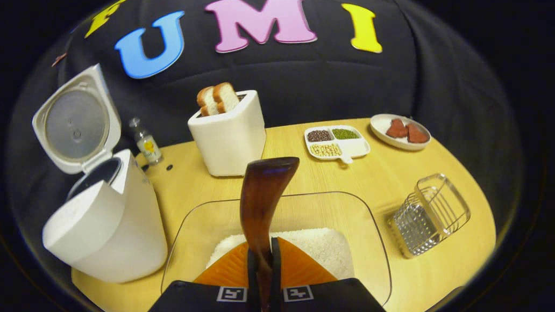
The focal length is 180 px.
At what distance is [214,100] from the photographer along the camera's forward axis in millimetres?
317

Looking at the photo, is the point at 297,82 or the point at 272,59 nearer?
the point at 272,59

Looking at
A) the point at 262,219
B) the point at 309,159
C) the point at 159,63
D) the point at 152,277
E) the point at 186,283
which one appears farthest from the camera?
the point at 159,63

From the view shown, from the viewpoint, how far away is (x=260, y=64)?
0.53 m

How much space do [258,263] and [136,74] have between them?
79.2cm

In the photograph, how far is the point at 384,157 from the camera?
1.188ft

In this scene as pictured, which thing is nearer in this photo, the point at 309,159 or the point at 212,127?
the point at 212,127

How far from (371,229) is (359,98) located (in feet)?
2.00

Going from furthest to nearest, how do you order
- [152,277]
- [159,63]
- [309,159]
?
[159,63]
[309,159]
[152,277]

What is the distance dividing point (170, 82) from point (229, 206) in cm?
58.1

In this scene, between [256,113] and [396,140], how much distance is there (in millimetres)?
372

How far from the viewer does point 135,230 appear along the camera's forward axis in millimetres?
143

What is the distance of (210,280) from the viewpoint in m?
0.07

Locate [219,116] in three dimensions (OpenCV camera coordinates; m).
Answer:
(-0.108, -0.086, 0.302)

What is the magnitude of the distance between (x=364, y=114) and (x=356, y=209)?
57.4cm

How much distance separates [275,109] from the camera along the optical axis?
2.103 feet

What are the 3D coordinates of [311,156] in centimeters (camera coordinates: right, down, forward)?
(8.3, -0.1, 41.1)

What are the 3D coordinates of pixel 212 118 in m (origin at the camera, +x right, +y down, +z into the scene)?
(-0.122, -0.081, 0.302)

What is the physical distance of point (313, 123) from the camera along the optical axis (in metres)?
0.56

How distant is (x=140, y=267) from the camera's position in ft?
0.42

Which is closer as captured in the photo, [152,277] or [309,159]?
[152,277]

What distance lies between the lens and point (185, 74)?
51.0cm

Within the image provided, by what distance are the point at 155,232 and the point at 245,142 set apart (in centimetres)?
25.4
